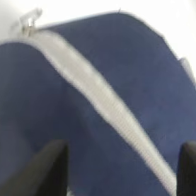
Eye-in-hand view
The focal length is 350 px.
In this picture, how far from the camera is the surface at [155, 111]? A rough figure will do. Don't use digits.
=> Seventeen centimetres.
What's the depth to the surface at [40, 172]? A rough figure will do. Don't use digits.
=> Nine centimetres.
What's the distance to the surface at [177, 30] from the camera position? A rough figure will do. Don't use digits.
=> Forty-nine centimetres.
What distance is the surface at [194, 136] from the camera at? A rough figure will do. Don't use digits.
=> Eighteen centimetres.
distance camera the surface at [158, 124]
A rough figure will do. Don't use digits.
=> Seventeen centimetres.
